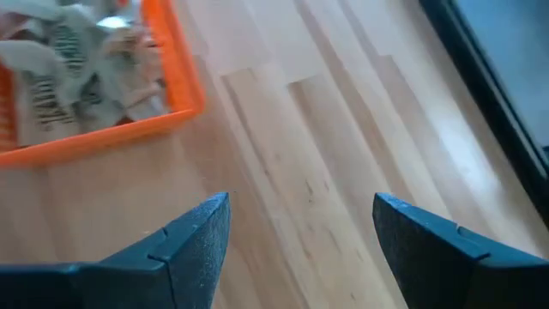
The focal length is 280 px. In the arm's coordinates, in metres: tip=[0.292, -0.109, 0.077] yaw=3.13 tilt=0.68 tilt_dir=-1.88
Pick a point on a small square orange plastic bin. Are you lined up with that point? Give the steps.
Small square orange plastic bin: at (184, 91)
Going straight down, the gripper lands at: (262, 217)
Error right in the image ≈ -0.056 m
Error up in the image ≈ 0.065 m
Image right, in the arm's axes = (cos(yaw), sin(yaw)) = (cos(3.13), sin(3.13)) = (-1.000, 0.012)
Image up, in the arm's axes = (-sin(yaw), cos(yaw)) = (-0.012, -1.000)
Move = error right · image right + error up · image up = -0.056 · (-1.000, 0.012) + 0.065 · (-0.012, -1.000) = (0.055, -0.066) m
Target = tip + move = (0.292, -0.109) + (0.055, -0.066) = (0.347, -0.175) m
Distance to move = √(0.055² + (-0.066)²) = 0.086 m
Lined up (within 0.02 m)? 0.086 ≥ 0.02, so no
